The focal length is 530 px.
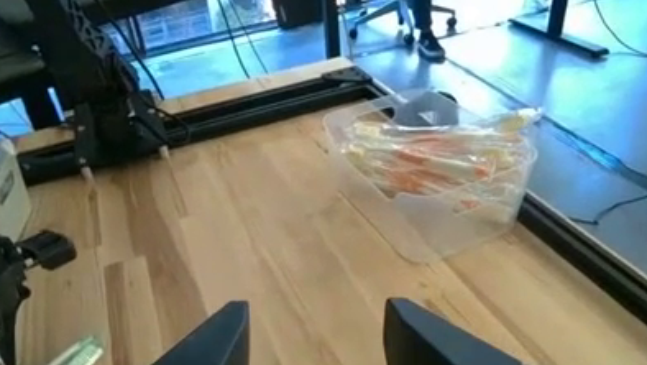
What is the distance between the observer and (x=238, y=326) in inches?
3.44

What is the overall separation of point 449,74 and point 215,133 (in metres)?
2.42

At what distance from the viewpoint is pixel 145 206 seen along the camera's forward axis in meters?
0.62

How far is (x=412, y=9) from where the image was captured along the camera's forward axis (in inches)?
125.71

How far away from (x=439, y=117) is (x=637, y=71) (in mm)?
2624

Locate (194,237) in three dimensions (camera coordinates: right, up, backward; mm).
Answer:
(-139, -59, -561)

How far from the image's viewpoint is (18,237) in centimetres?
57.6

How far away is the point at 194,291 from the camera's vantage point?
1.602 feet

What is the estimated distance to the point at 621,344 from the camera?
1.349ft

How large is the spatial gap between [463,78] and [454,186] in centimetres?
255.1

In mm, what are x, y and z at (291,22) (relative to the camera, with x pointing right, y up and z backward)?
(-225, 1062, -3641)

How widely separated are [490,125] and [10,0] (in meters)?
0.91

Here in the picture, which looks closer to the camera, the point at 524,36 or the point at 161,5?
the point at 161,5

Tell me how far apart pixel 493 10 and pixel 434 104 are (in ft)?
10.89

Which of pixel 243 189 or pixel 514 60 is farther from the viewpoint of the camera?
pixel 514 60

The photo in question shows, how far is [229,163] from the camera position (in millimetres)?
690

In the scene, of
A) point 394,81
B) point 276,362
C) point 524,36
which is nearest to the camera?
point 276,362

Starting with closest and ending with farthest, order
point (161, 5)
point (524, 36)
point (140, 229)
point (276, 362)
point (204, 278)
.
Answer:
1. point (276, 362)
2. point (204, 278)
3. point (140, 229)
4. point (161, 5)
5. point (524, 36)

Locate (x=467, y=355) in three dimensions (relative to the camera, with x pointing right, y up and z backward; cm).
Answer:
(2.1, -2.5, -7.8)

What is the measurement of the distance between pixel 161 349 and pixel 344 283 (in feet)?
0.56

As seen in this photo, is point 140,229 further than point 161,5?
No

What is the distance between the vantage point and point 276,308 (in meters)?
0.46

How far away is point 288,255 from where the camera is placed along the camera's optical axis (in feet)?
1.72
